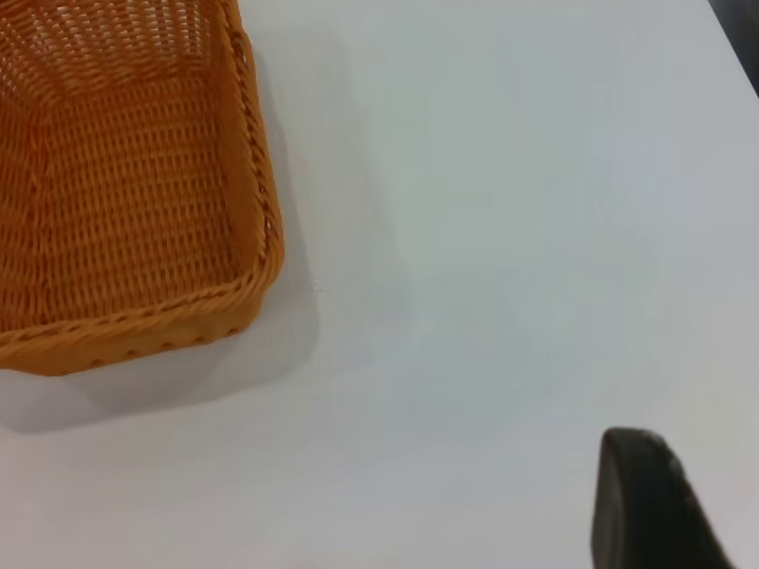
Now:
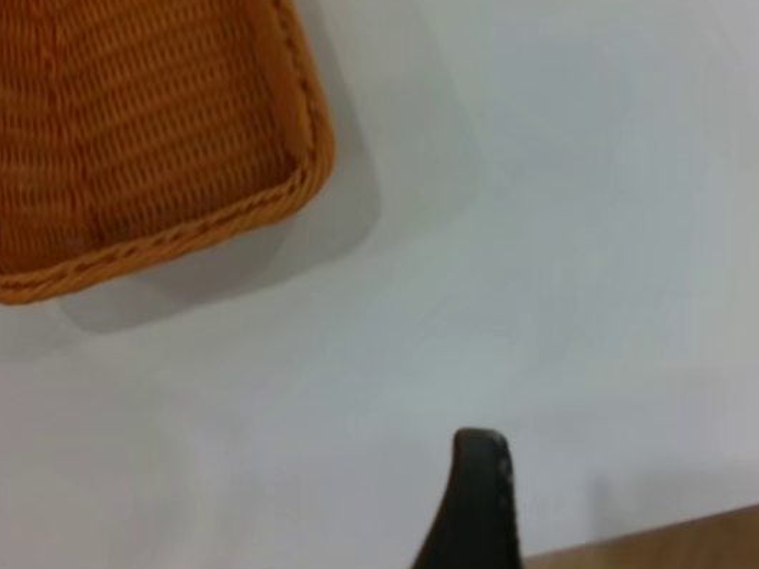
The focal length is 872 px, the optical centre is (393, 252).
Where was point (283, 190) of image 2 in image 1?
[230, 287]
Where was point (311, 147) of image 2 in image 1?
[262, 255]
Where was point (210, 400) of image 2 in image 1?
[119, 507]
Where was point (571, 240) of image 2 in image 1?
[491, 387]
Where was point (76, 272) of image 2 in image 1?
[18, 341]
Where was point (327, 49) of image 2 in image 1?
[290, 203]
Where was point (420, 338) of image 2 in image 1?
[338, 464]
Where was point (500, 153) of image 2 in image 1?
[434, 304]
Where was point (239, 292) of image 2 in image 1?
[169, 405]
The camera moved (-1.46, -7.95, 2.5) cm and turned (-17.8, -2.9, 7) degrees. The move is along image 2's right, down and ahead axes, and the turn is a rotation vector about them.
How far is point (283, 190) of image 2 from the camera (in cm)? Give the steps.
Match in image 1: (230, 287)
Lens distortion: small
With the camera's turn undone = (230, 287) rotated by (17.8, 2.9, -7) degrees = (260, 30)
Parallax in y = 30 − 190 = -160 px
Pixels from centre = 30 − 252 = -222 px
Depth = (focal length × move down − pixels from centre × move ahead) / parallax = (872 × (-7.95) − (-222) × 2.5) / (-160) = (-6932.4 − (-555)) / (-160) = -6377.4 / (-160) = 39.9 cm
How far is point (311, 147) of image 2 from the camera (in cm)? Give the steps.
Match in image 1: (262, 255)
Lens distortion: small
With the camera's turn undone = (262, 255) rotated by (17.8, 2.9, -7) degrees = (286, -9)
Parallax in y = -9 − 147 = -156 px
Pixels from centre = -9 − 252 = -261 px
Depth = (focal length × move down − pixels from centre × move ahead) / parallax = (872 × (-7.95) − (-261) × 2.5) / (-156) = (-6932.4 − (-652.5)) / (-156) = -6279.9 / (-156) = 40.3 cm
